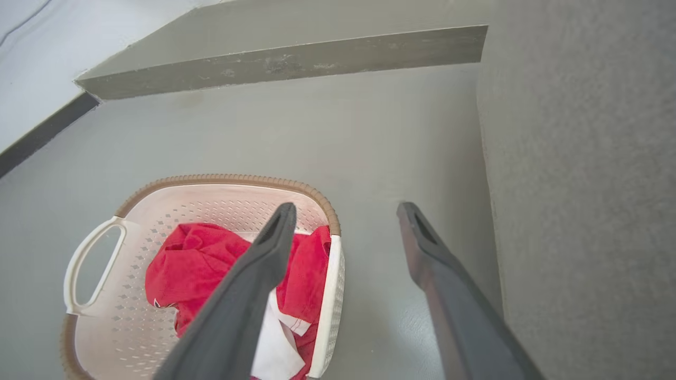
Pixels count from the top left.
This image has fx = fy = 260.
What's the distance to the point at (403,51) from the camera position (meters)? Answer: 0.493 meters.
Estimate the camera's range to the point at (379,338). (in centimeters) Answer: 31.5 centimeters.
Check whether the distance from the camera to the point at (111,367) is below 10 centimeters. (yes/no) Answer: No.
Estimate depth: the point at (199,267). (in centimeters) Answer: 31.2 centimeters.
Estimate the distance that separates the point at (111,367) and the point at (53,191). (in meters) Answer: 0.567 meters.
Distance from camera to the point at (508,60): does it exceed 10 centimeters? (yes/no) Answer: Yes.
